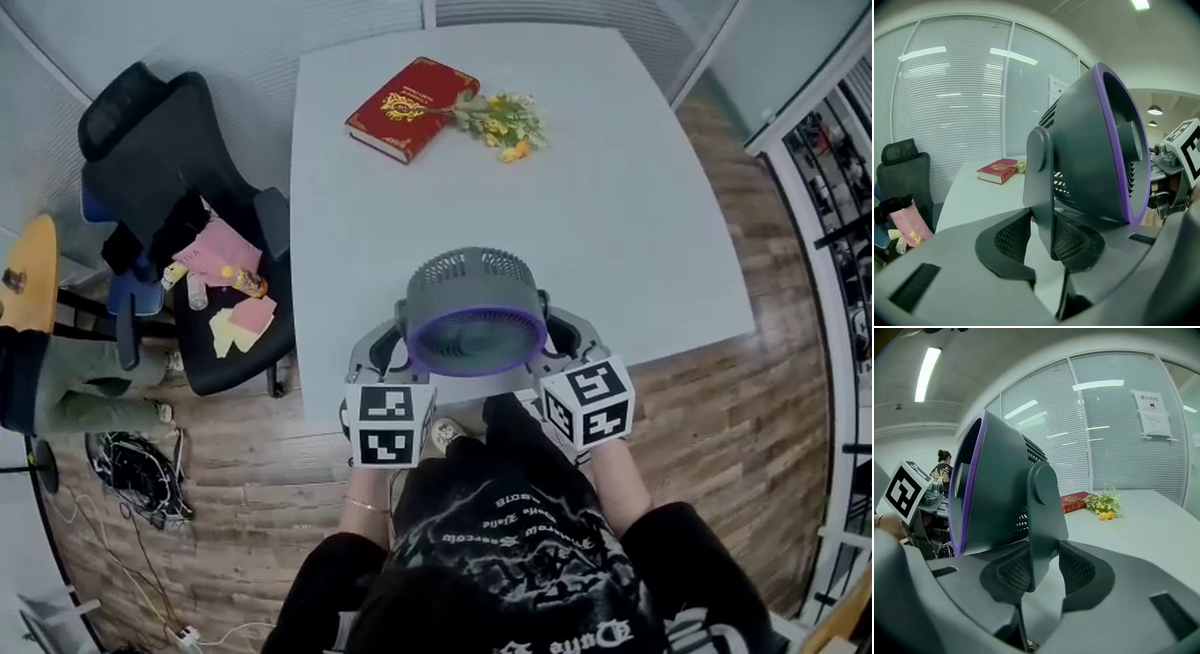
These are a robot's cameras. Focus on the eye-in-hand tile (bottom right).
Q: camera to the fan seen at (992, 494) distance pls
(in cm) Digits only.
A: 7.3
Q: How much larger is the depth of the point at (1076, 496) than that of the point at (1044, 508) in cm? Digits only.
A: 52.5
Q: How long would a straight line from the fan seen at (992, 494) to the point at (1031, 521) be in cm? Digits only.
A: 4.2
